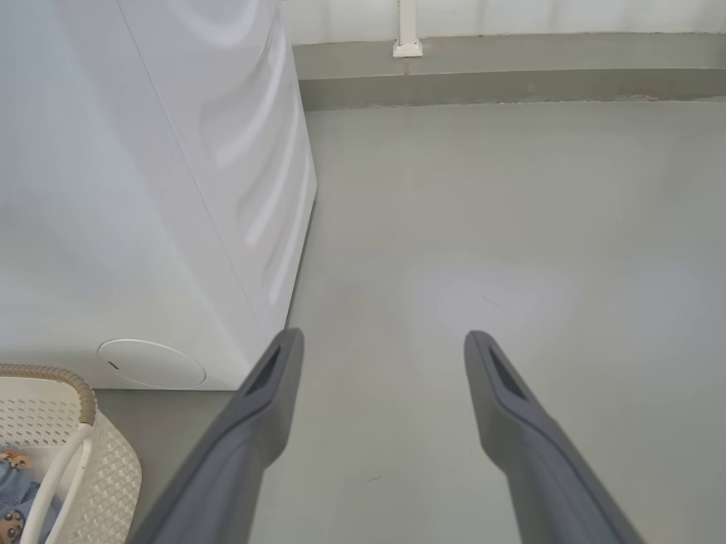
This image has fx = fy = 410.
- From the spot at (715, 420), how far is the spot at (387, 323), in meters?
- 0.364 meters.
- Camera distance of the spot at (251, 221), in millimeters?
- 416 millimeters.
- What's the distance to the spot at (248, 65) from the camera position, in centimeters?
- 39.9 centimeters.
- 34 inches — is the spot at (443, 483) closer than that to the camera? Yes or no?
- Yes.
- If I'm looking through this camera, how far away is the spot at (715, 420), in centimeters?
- 40.3 centimeters.
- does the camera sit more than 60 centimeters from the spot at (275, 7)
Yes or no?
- No.
